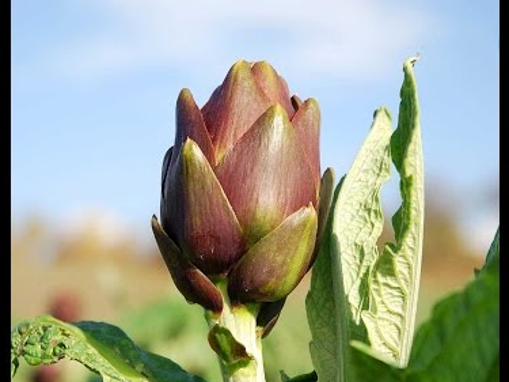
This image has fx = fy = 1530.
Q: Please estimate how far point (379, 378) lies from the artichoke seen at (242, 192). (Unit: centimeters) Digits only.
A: 11.0
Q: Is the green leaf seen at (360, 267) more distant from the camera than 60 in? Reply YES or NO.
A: NO
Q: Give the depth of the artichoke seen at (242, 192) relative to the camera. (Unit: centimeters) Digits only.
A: 61.6
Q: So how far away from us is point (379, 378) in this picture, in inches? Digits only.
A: 21.5
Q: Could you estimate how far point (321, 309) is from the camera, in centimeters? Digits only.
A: 64.8
